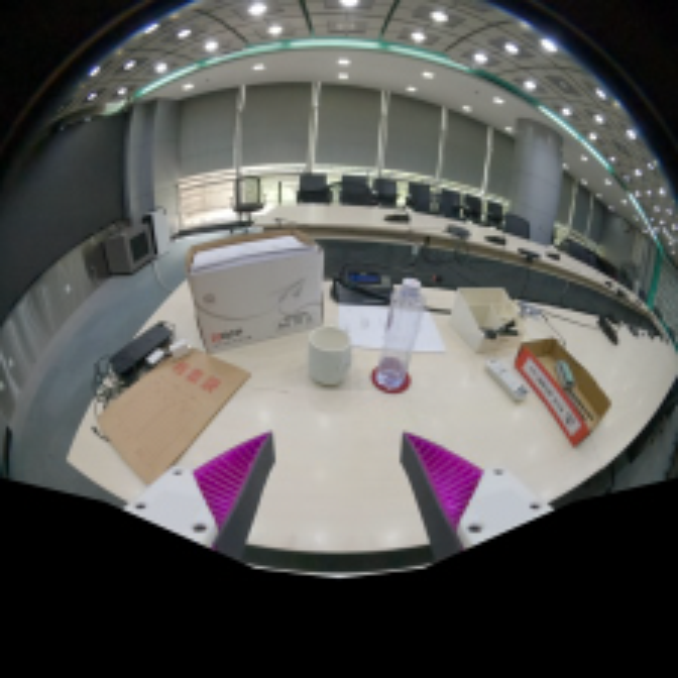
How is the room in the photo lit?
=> By many bright ceiling lights
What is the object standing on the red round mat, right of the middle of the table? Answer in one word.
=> Bottle
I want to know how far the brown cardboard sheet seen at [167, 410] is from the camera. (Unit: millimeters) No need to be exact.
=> 447 mm.
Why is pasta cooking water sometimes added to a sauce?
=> Its starch helps thicken the sauce
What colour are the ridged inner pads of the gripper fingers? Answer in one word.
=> Purple
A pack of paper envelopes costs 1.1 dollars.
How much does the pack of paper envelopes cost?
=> The pack of paper envelopes costs 1.1 dollars.
